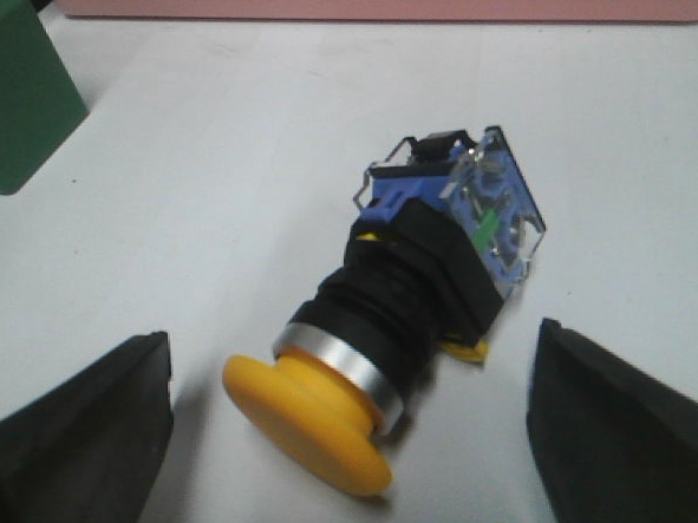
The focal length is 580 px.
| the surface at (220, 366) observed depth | 6.0 inches. |
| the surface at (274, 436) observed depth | 4.7 inches. |
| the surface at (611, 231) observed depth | 6.4 inches. |
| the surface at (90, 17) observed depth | 11.4 inches. |
